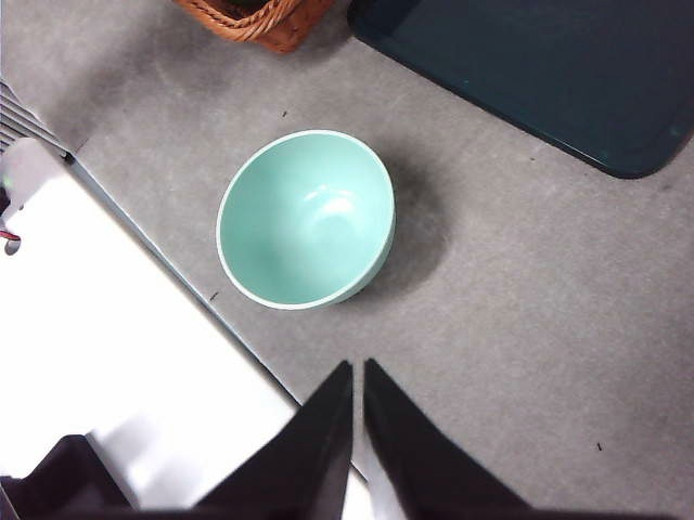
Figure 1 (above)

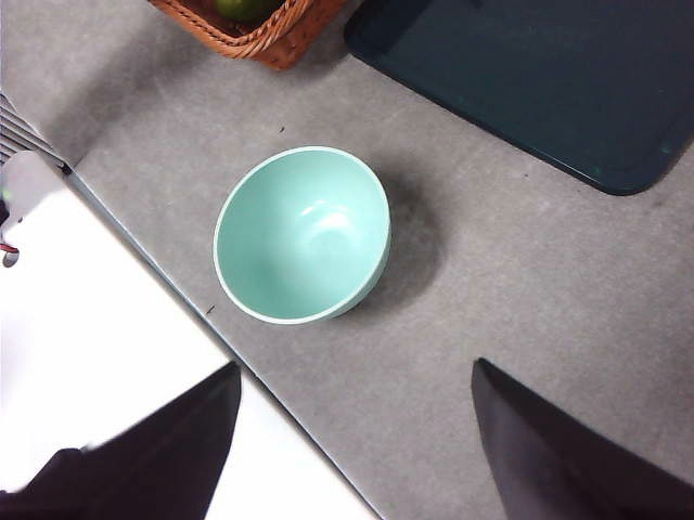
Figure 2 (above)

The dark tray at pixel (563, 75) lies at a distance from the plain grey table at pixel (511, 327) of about 17.8cm.
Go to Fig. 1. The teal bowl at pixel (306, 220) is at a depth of 36.0cm.
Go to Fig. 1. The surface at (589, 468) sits 26.8cm from the camera.
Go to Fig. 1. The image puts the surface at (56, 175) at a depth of 46.3cm.
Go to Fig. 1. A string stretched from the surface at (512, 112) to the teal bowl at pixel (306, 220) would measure 16.2cm.
